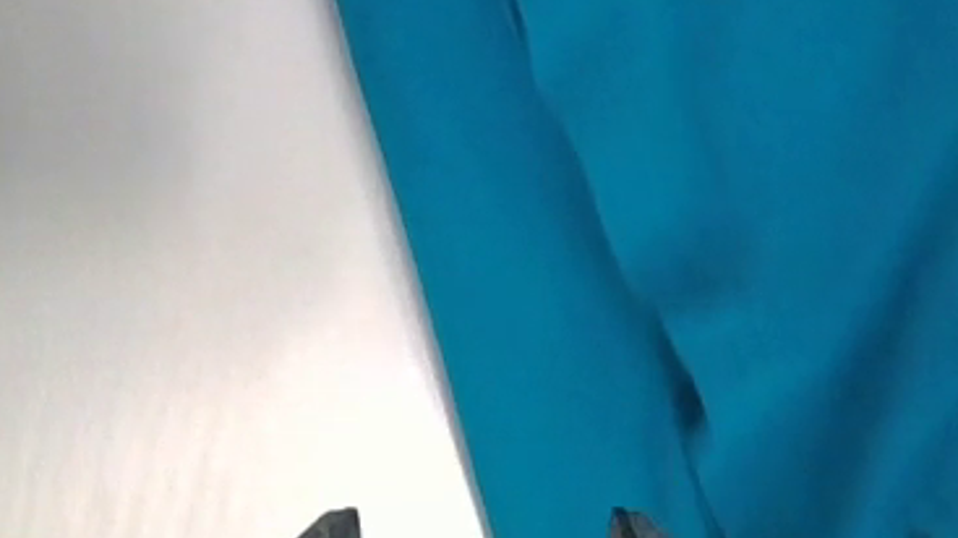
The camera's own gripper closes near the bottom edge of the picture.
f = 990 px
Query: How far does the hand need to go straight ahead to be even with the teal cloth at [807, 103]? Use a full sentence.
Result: The fingertips would come level with the teal cloth after a forward move of 0.12 meters.
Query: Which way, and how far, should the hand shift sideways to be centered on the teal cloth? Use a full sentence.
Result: The horizontal offset in the image from the tool tip to the teal cloth is 0.08 meters to the right.
